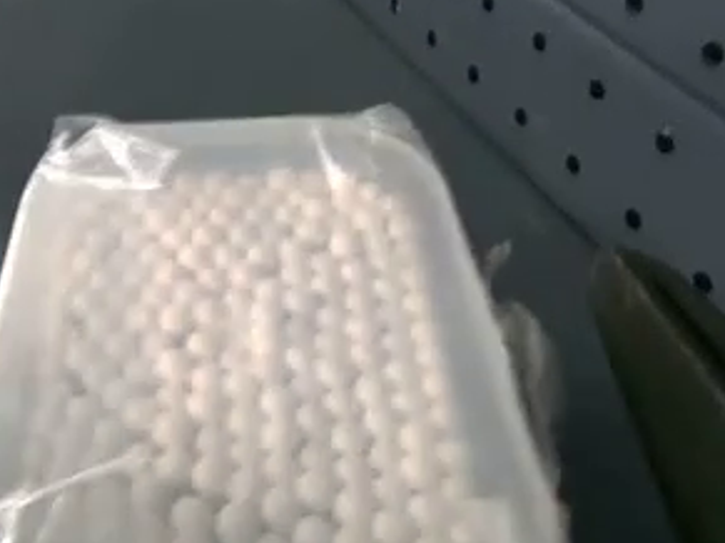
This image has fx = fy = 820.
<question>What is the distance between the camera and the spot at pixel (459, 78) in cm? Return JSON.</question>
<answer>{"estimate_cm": 27.3}</answer>
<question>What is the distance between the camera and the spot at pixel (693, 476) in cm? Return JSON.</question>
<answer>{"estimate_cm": 10.0}</answer>
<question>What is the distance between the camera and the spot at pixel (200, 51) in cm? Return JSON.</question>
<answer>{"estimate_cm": 28.7}</answer>
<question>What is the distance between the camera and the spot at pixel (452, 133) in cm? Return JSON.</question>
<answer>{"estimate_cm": 26.4}</answer>
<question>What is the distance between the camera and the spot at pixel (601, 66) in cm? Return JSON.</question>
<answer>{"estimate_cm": 22.0}</answer>
